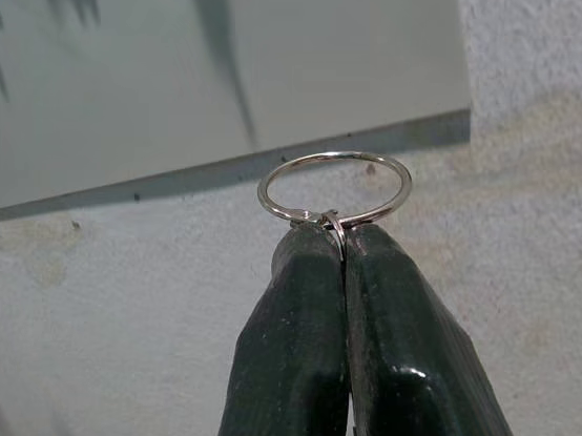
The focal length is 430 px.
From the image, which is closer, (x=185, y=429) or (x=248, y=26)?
(x=248, y=26)

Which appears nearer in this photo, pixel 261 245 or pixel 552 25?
pixel 552 25

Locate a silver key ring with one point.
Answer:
(334, 188)

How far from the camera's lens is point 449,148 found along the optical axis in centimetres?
13.6

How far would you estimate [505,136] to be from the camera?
0.128m

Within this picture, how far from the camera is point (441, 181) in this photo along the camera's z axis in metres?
0.141

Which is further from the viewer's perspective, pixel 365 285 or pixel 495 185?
pixel 495 185

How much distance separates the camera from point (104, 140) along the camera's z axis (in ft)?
0.637

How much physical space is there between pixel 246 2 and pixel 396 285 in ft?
0.369

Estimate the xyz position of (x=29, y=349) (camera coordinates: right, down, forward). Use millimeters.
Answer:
(-201, 101, 331)

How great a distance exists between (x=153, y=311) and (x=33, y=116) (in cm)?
11.8

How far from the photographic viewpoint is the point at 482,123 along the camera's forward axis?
5.06 inches

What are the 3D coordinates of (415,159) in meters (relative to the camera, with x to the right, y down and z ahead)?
(0.042, -0.020, 0.141)

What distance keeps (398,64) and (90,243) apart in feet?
0.626

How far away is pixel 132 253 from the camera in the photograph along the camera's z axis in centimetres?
22.7

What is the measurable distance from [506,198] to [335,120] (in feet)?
0.203

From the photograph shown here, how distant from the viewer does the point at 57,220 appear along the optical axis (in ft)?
0.793

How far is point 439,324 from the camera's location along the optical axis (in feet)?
0.208
